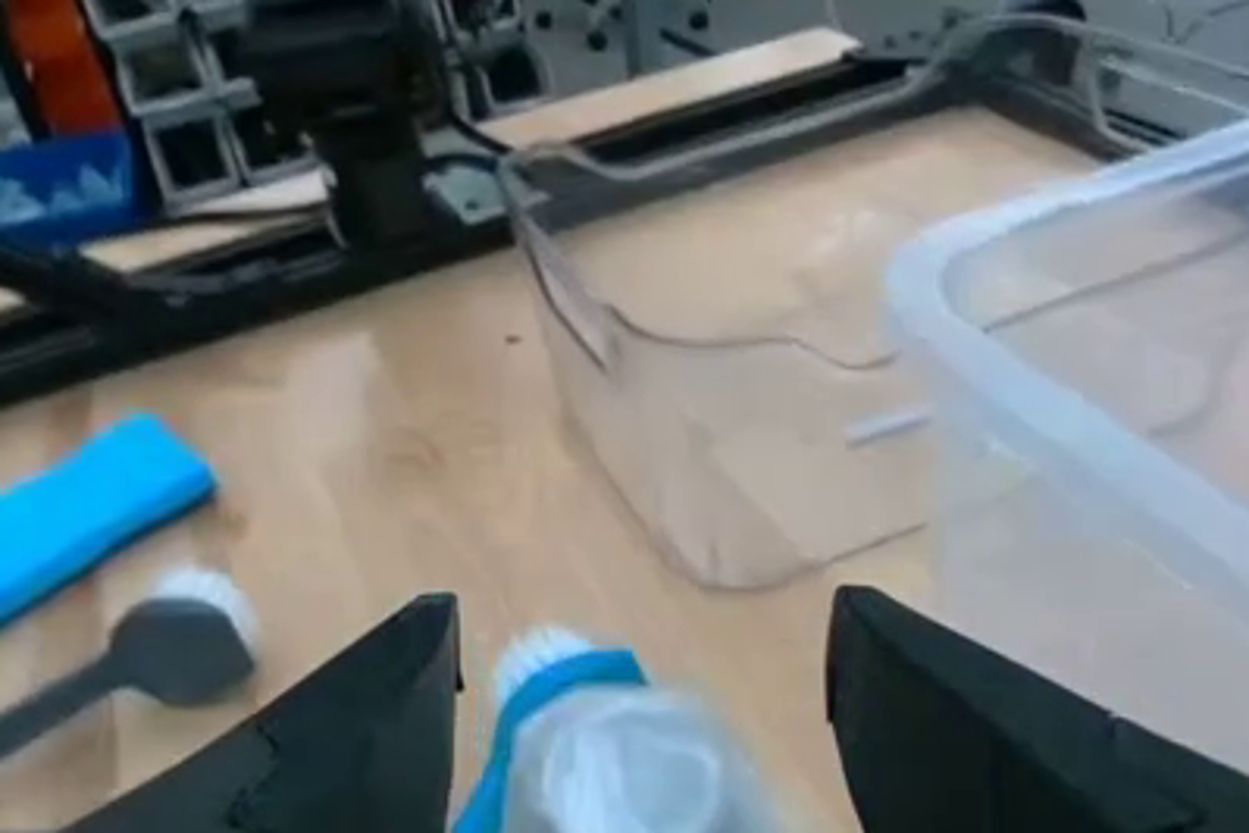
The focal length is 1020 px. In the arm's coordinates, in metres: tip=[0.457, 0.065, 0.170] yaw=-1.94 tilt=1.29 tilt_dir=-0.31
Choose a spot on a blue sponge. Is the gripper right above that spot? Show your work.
Blue sponge: at (35, 533)
Where the gripper would land: (646, 687)
Offset right in the picture ≈ -0.239 m
Offset up in the picture ≈ 0.222 m
Picture right, in the arm's axes = (cos(yaw), sin(yaw)) = (cos(-1.94), sin(-1.94)) = (-0.361, -0.933)
Picture up, in the arm's axes = (-sin(yaw), cos(yaw)) = (0.933, -0.361)
Move = offset right × picture right + offset up × picture up = -0.239 × (-0.361, -0.933) + 0.222 × (0.933, -0.361) = (0.293, 0.143) m
Target = tip + move = (0.457, 0.065) + (0.293, 0.143) = (0.750, 0.208) m
Distance to move = √(0.293² + 0.143²) = 0.326 m
Lined up (within 0.02 m)? 0.326 ≥ 0.02, so no
